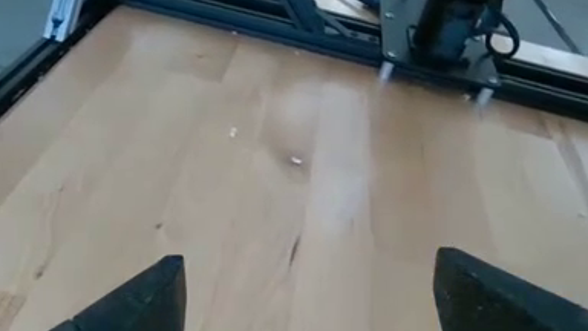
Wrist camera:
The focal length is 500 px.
From the viewpoint of this photo, the spot at <282, 85> is 0.479 m away.
In this image, the depth of the spot at <115, 279> is roughly 0.272 m.
In the real scene, the spot at <438, 193> and the spot at <115, 279> are separated by 0.254 m, point to point.
The spot at <421, 230> lies at roughly 0.364 m from the camera.
In this image, the depth of the spot at <166, 154> is roughly 0.365 m.
